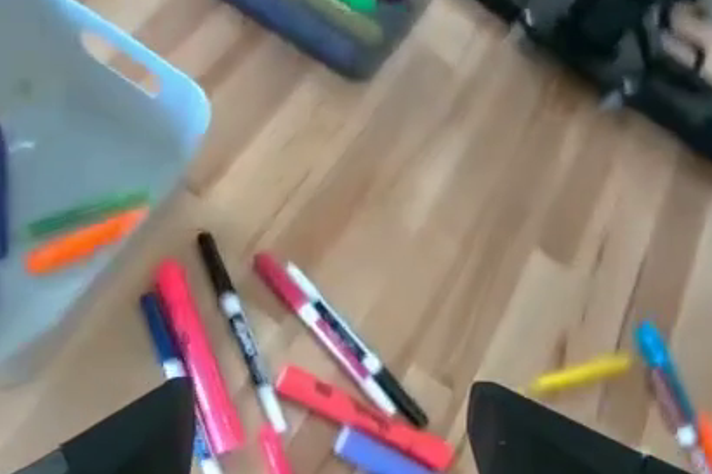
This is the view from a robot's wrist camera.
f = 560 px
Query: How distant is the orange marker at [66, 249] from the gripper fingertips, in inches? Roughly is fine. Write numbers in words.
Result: eleven inches
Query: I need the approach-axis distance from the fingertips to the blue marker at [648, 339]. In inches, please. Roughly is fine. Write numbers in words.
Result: twelve inches
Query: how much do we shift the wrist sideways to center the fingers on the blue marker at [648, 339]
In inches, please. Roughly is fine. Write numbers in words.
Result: right ten inches
